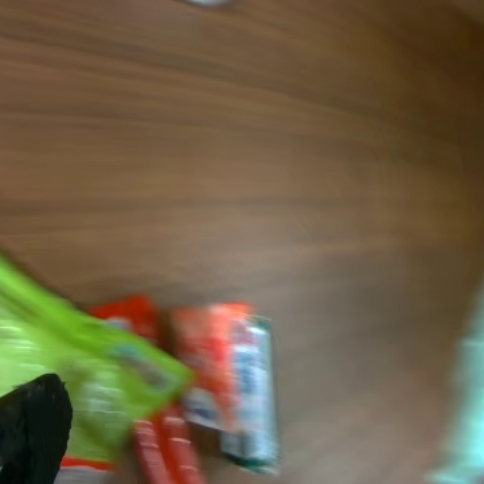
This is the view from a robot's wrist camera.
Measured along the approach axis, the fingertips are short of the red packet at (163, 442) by 11.9 centimetres.
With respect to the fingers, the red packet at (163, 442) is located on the left.
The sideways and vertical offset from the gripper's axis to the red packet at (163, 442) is 7.8 centimetres left and 16.0 centimetres down.
